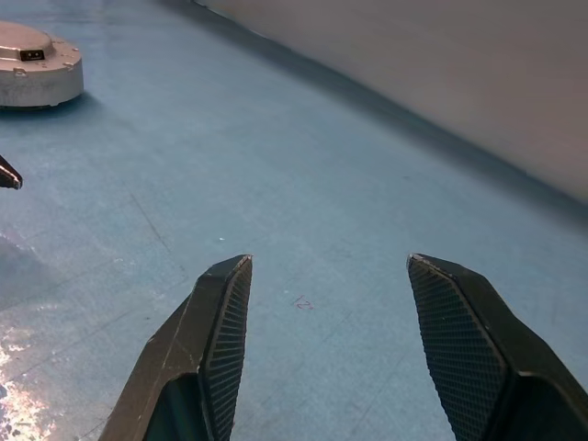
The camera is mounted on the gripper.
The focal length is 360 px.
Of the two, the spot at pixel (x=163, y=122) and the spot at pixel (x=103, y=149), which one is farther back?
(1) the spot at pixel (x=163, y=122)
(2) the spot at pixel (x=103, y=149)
1
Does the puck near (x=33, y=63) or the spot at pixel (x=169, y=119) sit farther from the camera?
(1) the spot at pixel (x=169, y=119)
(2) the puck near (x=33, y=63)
1
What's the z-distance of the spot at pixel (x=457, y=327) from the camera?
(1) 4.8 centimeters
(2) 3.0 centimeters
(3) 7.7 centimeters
3
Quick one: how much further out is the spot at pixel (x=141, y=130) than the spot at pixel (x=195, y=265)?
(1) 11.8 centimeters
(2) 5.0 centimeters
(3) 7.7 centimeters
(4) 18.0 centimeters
1
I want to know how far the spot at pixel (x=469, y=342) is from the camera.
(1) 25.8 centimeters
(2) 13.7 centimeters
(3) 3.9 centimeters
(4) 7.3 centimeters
4
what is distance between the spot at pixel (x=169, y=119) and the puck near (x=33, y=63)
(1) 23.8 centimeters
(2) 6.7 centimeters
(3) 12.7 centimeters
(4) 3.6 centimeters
3
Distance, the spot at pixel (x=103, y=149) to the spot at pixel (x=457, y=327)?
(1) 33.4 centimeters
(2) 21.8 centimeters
1
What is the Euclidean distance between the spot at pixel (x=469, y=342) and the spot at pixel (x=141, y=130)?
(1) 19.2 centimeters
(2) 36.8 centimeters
2
